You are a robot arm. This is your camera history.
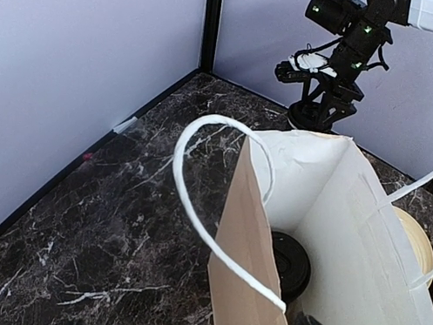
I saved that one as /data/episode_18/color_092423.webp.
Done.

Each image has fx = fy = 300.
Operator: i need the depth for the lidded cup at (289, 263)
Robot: About 31.6 centimetres
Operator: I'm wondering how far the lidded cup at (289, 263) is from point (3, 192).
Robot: About 45.5 centimetres
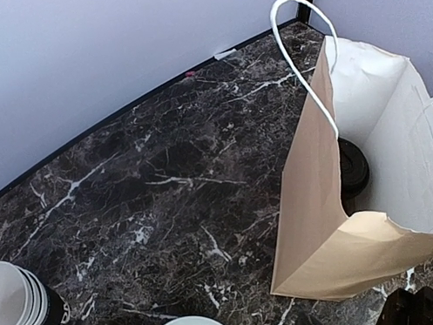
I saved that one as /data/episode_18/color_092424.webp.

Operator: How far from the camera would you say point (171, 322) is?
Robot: About 31.7 centimetres
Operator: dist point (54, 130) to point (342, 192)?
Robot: About 50.7 centimetres
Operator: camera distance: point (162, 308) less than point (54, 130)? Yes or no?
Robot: Yes
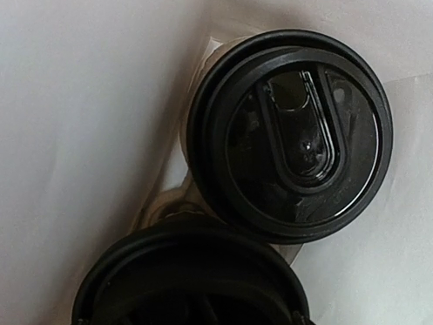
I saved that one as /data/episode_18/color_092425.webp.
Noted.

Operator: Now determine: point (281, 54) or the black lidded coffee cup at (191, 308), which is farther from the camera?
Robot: Point (281, 54)
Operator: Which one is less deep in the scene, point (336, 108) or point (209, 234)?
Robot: Point (209, 234)
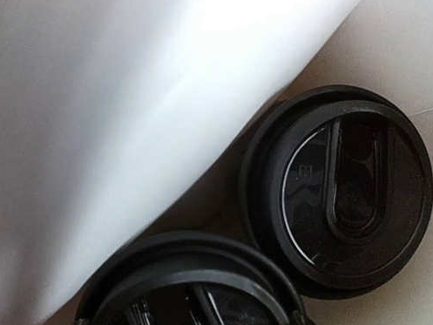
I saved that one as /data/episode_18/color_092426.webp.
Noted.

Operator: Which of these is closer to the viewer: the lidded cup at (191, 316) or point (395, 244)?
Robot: The lidded cup at (191, 316)
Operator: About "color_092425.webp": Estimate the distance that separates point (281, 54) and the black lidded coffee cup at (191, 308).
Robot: About 9.7 centimetres
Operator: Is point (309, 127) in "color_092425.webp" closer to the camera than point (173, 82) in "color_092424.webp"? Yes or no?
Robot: Yes
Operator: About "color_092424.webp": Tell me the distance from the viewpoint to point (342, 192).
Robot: About 34.8 centimetres
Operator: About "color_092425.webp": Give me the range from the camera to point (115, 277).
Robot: About 8.5 centimetres
